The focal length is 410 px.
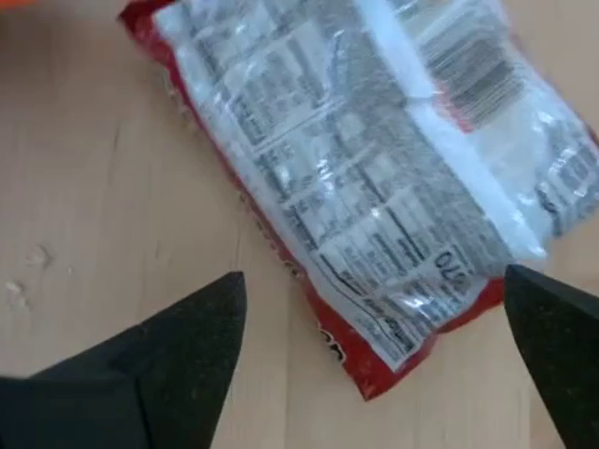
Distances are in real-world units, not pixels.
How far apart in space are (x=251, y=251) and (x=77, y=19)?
0.09 m

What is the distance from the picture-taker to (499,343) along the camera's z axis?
141 millimetres

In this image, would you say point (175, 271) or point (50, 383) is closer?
point (50, 383)

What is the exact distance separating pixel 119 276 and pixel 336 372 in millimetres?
74

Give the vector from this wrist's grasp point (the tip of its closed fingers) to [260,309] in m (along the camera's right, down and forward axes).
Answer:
(-0.032, 0.008, 0.023)

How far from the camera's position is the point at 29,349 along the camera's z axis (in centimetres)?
12.1

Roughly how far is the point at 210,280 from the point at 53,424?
85 millimetres

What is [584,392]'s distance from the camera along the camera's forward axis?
0.236 feet

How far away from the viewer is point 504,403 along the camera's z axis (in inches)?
5.49

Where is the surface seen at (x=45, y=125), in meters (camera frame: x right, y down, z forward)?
(-0.076, -0.030, 0.127)

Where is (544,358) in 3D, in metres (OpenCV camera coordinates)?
(0.054, 0.029, 0.084)

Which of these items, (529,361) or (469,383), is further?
(469,383)

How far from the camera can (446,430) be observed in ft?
0.45

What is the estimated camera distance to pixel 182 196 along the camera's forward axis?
13.1cm

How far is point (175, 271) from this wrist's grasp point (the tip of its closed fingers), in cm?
6.1

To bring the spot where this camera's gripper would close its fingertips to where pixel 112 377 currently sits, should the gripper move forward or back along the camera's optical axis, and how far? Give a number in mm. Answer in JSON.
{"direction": "back", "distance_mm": 51}

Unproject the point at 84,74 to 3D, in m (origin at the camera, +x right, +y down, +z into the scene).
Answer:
(-0.066, -0.046, 0.130)

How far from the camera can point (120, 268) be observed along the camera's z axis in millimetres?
126

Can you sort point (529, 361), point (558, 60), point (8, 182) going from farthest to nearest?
point (558, 60), point (8, 182), point (529, 361)

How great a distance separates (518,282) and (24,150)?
0.467 feet

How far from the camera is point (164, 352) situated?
0.07 meters

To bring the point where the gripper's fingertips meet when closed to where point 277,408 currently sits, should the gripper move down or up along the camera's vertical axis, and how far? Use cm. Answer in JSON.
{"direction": "down", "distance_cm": 4.0}

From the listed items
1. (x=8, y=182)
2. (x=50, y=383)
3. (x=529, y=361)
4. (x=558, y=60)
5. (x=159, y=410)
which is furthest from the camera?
(x=558, y=60)

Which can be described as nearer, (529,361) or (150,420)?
(150,420)

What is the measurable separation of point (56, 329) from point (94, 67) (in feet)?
0.26

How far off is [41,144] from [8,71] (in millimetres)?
24

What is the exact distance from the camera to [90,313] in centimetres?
12.4
